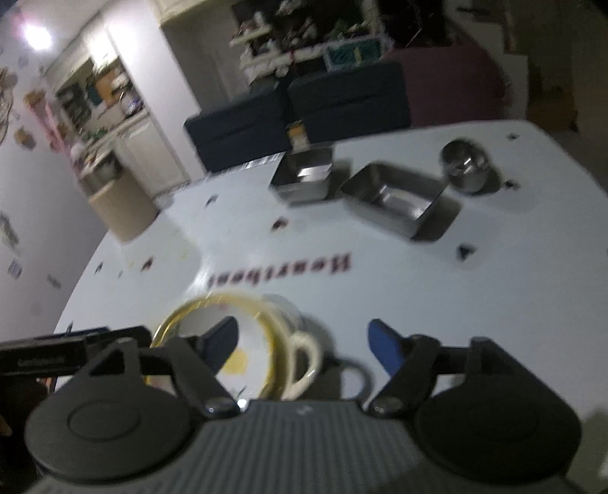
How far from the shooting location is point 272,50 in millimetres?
1625

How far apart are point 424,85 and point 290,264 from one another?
168.2 cm

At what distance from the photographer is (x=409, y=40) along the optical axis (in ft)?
4.32

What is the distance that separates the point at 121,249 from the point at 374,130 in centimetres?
86.6

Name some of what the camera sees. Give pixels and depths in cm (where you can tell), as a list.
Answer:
- loop handle (306, 357)
- bowl (247, 342): 27.7 cm

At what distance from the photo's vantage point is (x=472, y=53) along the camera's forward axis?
3.920 feet

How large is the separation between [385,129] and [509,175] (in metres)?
0.60

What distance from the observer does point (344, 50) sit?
4.967ft

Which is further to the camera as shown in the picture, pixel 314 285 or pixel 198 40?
pixel 198 40

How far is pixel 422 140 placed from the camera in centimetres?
50.5

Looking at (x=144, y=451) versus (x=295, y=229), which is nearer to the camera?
(x=144, y=451)

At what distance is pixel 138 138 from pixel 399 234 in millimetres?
2578

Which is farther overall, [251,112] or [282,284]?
[251,112]

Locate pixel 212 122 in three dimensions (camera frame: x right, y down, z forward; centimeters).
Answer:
(-32.8, -50.0, 91.0)

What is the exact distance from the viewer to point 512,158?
0.39 metres

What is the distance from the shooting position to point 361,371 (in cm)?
26.2

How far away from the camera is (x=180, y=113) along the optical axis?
1.90 m

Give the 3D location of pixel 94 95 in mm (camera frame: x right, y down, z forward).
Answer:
(-2318, -1826, 2108)
